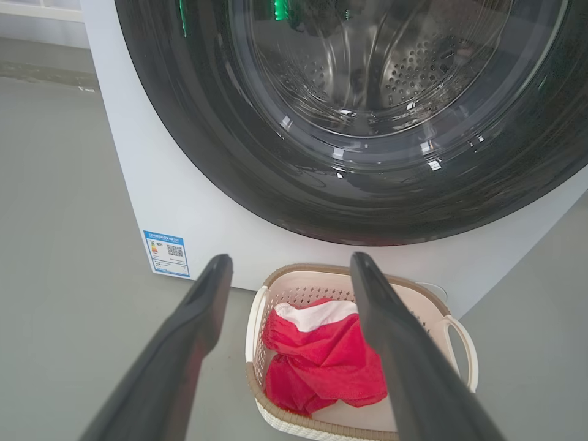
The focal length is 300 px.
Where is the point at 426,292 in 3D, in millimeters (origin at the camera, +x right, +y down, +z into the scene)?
(225, 122, 500)

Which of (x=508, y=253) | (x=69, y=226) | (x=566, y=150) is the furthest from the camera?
(x=69, y=226)

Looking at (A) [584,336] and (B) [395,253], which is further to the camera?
(A) [584,336]

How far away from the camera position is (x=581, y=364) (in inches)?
25.29

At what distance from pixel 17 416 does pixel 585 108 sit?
77.1 centimetres

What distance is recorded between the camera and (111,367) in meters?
0.43

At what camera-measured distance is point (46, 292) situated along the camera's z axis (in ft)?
1.60

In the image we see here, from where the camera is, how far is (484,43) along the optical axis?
1.034 ft

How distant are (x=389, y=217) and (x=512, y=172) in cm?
14.7

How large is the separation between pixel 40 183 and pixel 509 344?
3.649ft

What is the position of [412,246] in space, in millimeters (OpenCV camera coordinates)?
(186, 41, 466)

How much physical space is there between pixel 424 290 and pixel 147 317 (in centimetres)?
47.5

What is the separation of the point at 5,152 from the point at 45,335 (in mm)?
535

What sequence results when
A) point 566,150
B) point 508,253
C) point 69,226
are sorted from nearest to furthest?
point 566,150 < point 508,253 < point 69,226

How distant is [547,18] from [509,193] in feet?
0.58

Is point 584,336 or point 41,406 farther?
point 584,336

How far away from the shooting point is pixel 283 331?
446mm

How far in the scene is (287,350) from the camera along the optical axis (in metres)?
0.44

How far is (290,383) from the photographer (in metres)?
0.44

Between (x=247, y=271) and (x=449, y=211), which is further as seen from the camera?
(x=247, y=271)

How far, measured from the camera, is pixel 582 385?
60.4 cm

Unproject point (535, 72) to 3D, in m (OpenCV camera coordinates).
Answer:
(0.254, -0.156, 0.310)

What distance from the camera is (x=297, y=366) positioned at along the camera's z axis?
440 mm
